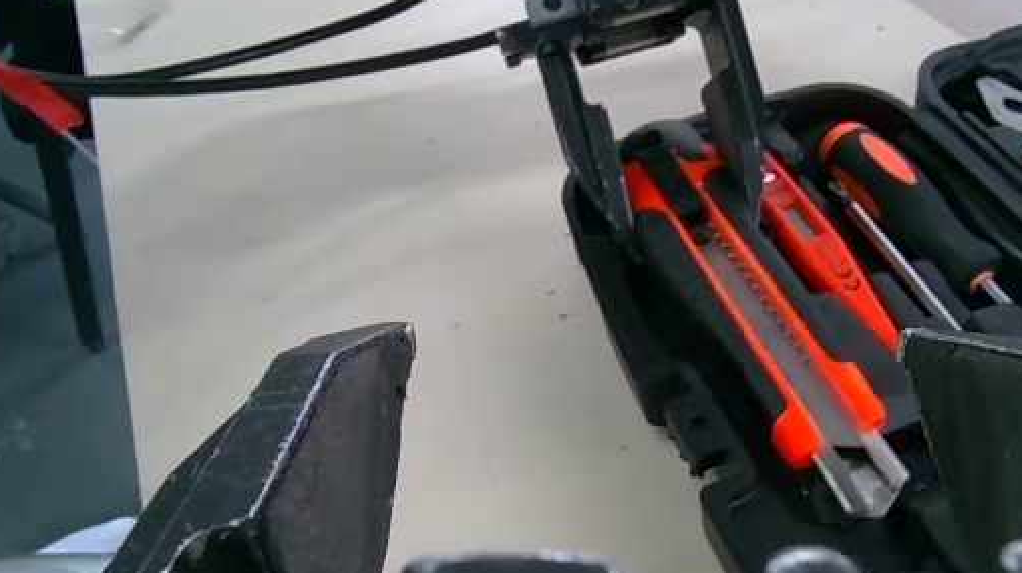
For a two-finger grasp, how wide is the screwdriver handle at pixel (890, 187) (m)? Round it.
0.02 m wide.

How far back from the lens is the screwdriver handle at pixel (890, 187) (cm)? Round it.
Somewhere near 28 cm.

